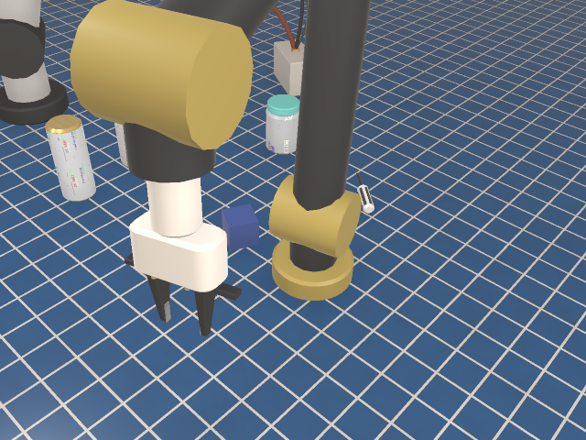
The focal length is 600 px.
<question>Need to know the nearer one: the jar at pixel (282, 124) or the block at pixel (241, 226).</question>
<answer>block</answer>
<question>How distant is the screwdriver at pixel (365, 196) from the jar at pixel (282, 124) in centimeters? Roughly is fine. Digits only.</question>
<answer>20</answer>
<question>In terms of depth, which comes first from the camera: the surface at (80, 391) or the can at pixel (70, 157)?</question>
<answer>surface at (80, 391)</answer>
